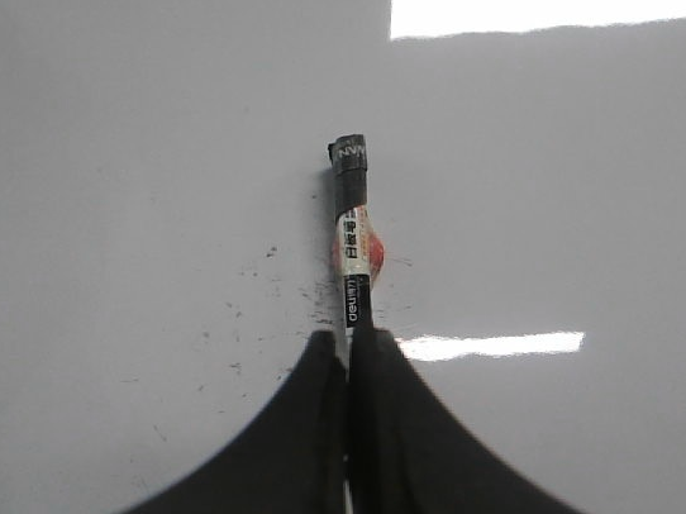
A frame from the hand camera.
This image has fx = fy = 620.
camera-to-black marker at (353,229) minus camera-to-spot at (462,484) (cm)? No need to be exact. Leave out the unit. 26
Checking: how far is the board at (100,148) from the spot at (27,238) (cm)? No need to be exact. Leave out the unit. 6
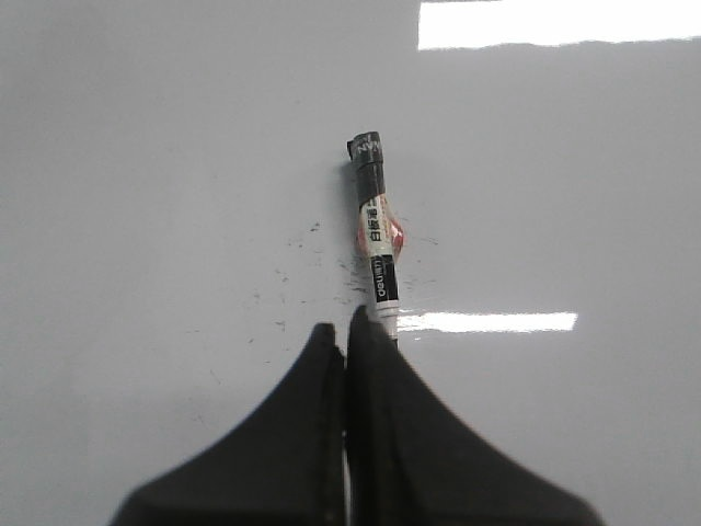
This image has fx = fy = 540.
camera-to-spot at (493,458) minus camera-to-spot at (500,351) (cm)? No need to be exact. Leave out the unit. -27
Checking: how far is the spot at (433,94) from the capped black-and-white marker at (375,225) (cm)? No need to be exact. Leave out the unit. 11
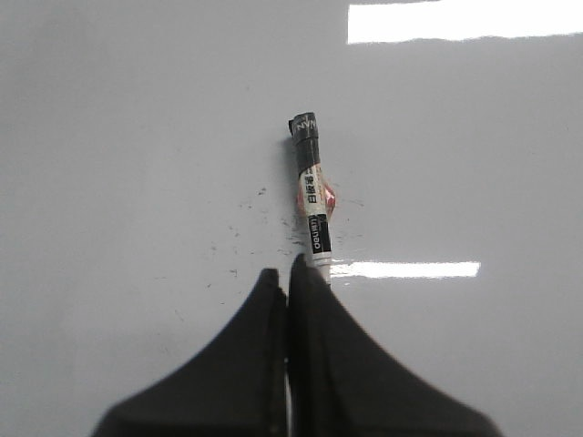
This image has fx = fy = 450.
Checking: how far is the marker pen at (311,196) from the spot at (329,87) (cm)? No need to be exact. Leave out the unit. 10
